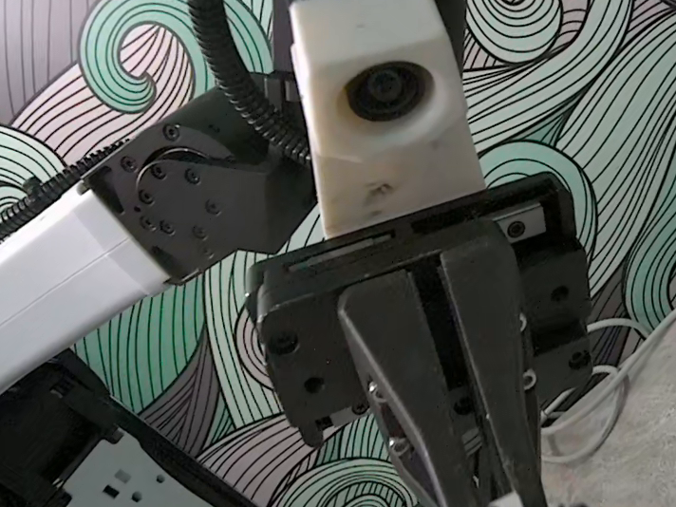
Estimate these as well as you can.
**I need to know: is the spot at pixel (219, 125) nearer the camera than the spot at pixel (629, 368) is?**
yes

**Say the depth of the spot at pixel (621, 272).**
around 66.6 cm

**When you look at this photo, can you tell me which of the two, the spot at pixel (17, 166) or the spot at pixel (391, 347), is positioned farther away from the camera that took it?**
the spot at pixel (17, 166)

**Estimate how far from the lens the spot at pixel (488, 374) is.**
around 16.2 cm

